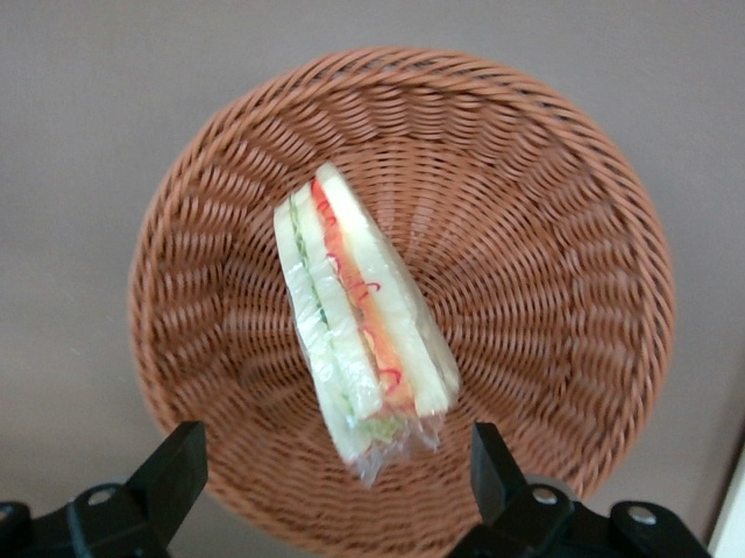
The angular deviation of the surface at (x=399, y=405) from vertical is 65 deg.
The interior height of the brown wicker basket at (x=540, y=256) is 46 millimetres.
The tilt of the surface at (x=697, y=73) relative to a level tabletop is 0 deg.
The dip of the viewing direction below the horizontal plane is 79 deg.
